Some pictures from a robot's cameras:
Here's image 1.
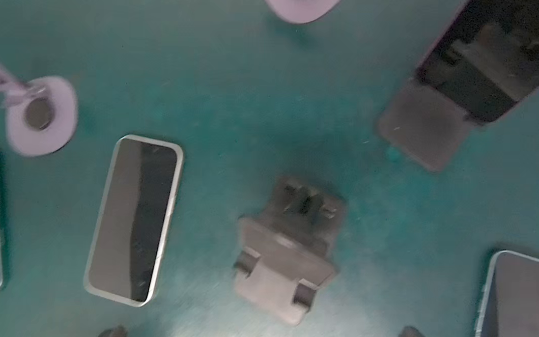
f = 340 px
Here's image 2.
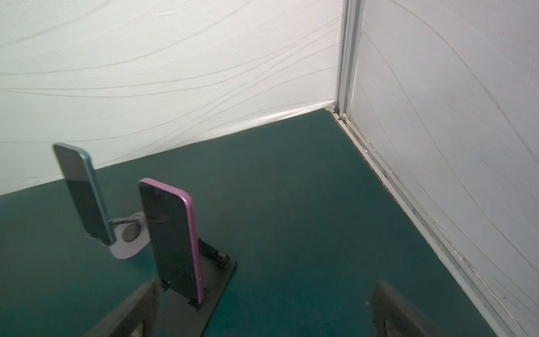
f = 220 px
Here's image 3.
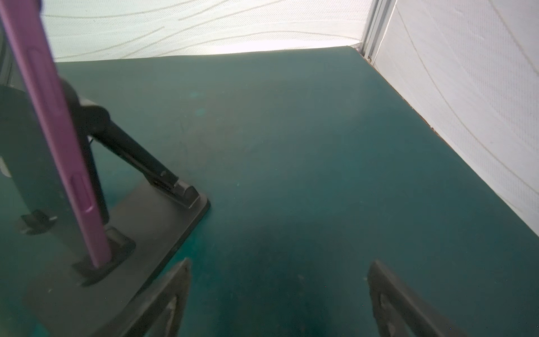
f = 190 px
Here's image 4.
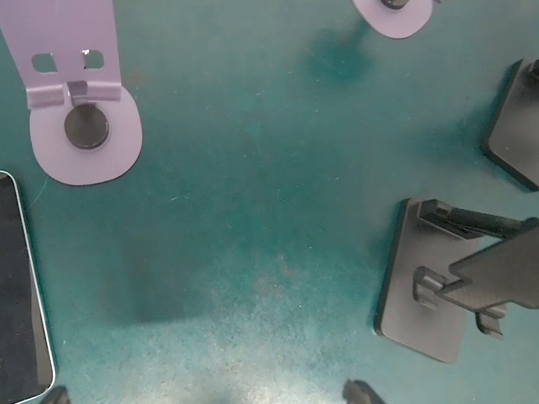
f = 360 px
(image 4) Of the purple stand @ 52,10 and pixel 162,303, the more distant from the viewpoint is pixel 162,303.
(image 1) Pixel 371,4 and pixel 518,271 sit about 0.262 m from each other.
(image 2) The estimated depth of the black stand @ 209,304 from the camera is 0.297 m.
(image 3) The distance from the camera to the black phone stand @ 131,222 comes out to 0.156 m.
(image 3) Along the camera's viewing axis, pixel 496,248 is 0.155 m out.
